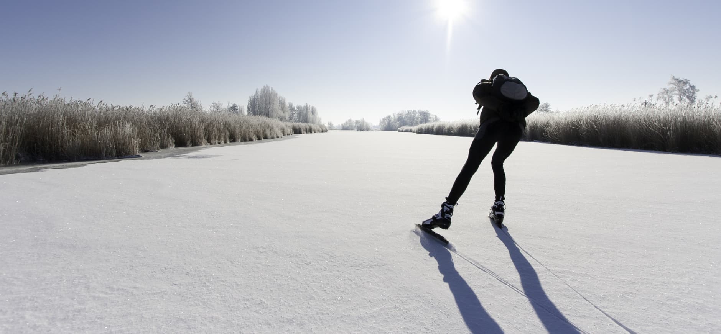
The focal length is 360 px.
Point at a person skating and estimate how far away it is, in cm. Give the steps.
Location: (489, 133)
Edge pixels: (446, 228), (516, 78)
Apparent size = sqrt((516 - 446)^2 + (228 - 78)^2) = 166 px
True size: about 128.7 cm
Distance from the camera = focal length * true size / apparent size = 360 * 128.7 / 166 = 279.1 cm
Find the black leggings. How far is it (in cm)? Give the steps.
Location: (482, 149)
Edge pixels: (454, 203), (510, 122)
Apparent size = sqrt((510 - 454)^2 + (203 - 122)^2) = 98 px
True size: about 77.8 cm
Distance from the camera = focal length * true size / apparent size = 360 * 77.8 / 98 = 285.8 cm
